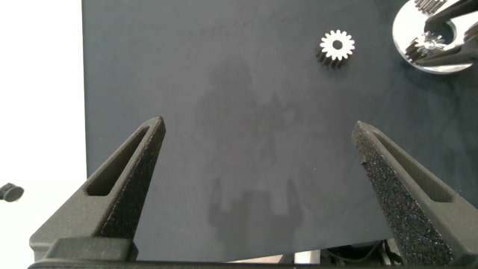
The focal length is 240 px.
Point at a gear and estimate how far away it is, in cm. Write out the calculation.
Pixel: (336, 48)
Edge pixels: (322, 63), (347, 34)
Apparent span = sqrt((347 - 322)^2 + (63 - 34)^2) = 38 px
Actual span: about 5.5 cm
Distance from the camera = focal length * actual span / apparent span = 240 * 5.5 / 38 = 34.7 cm
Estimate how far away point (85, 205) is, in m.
0.071
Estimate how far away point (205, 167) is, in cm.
37.2
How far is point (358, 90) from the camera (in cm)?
38.1
